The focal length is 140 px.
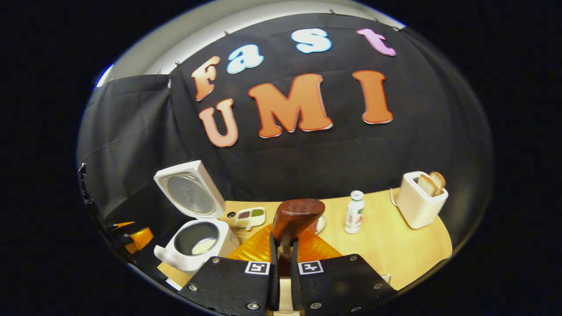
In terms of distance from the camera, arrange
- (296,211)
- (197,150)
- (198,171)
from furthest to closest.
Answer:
(197,150) > (198,171) > (296,211)

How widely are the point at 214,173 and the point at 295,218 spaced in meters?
1.132

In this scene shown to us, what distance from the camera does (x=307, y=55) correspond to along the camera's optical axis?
0.496m

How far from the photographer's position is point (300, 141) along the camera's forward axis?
692mm

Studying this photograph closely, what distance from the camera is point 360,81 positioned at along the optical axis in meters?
0.485

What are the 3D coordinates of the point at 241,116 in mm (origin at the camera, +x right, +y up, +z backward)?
(-232, 283, -743)

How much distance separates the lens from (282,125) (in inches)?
26.83

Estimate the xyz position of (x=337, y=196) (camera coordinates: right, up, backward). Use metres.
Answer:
(0.316, -0.232, -0.747)

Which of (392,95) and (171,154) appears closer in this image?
(392,95)

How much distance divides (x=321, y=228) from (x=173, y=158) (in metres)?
1.128

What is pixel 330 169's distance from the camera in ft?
2.296

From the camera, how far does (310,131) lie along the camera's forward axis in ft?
2.152

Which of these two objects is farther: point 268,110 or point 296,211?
point 268,110

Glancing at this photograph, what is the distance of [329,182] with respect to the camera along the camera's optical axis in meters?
0.729

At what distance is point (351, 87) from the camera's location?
512 millimetres

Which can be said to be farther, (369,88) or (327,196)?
(327,196)

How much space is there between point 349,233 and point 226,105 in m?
0.958

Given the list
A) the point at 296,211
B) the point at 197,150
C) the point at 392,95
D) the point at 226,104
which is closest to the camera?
the point at 296,211

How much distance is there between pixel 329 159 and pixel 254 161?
43.4 cm

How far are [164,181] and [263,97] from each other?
623mm

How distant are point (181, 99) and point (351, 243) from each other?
150.4 cm

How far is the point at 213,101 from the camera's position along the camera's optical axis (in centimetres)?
76.8

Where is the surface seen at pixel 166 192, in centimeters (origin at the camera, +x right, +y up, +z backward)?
(-44.8, -14.0, -39.1)
